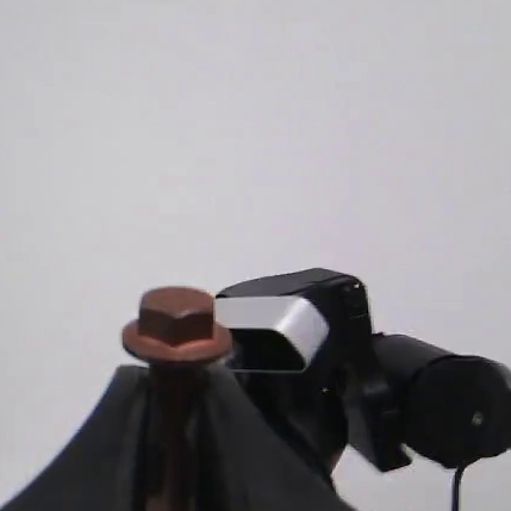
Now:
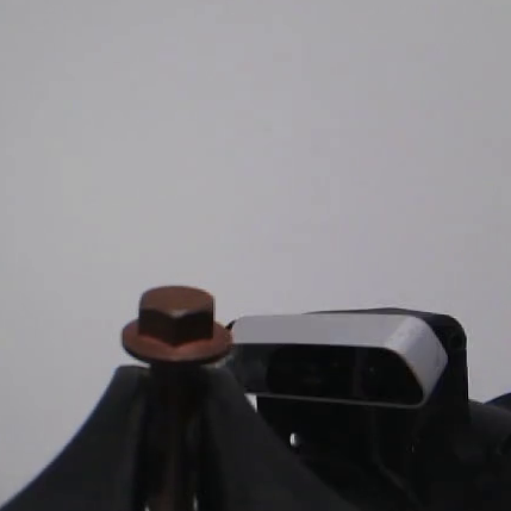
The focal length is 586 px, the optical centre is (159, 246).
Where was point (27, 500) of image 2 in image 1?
on the gripper
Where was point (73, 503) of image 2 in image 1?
on the gripper
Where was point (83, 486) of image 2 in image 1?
on the gripper
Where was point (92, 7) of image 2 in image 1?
out of view
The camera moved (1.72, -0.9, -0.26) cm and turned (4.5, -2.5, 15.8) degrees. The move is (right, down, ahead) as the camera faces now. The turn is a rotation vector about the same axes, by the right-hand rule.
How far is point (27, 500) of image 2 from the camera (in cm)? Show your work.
In image 1: it moves with the camera, so can't triangulate
Depth ≈ 7.1 cm
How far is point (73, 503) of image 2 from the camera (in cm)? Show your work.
In image 1: it moves with the camera, so can't triangulate
Depth ≈ 7.0 cm
